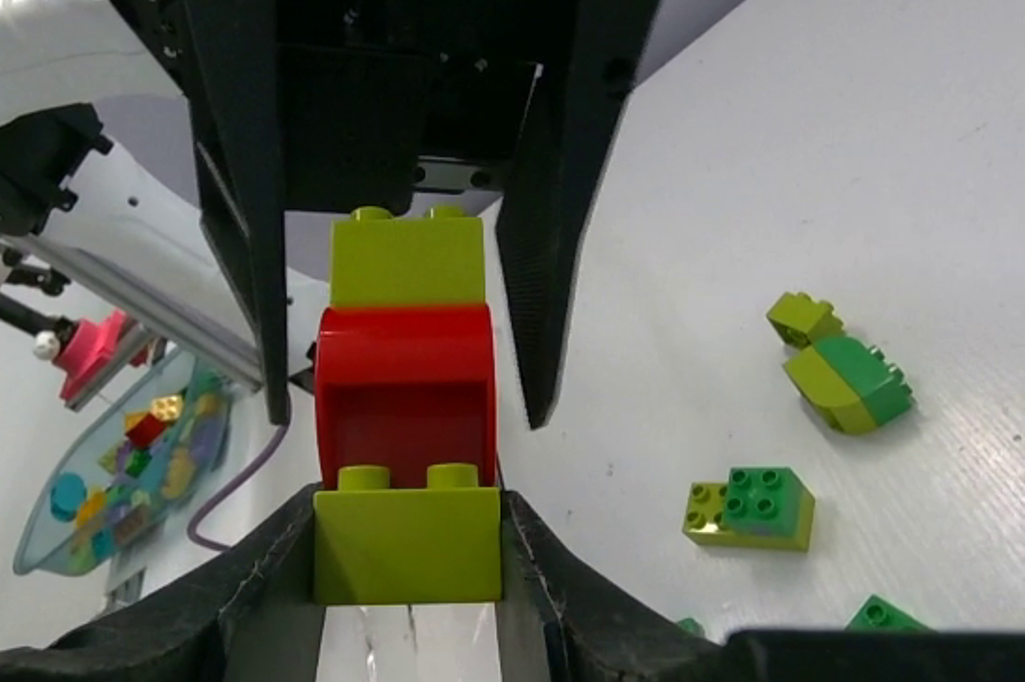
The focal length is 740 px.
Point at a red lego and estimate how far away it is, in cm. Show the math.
Pixel: (407, 375)
Edges: (317, 400), (493, 395)
Apparent size = √((493 - 317)² + (400 - 395)²) = 176 px
Actual size ≈ 3.2 cm
Depth = focal length · actual size / apparent size = 740 · 3.2 / 176 = 13.5 cm
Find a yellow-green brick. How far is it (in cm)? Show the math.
Pixel: (390, 261)
Edges: (333, 259), (483, 255)
Apparent size = √((483 - 333)² + (259 - 255)²) = 150 px
Actual size ≈ 3.0 cm
Depth = focal length · actual size / apparent size = 740 · 3.0 / 150 = 14.8 cm
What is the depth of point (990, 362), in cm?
36.8
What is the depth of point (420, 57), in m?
0.181
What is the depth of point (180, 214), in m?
0.493
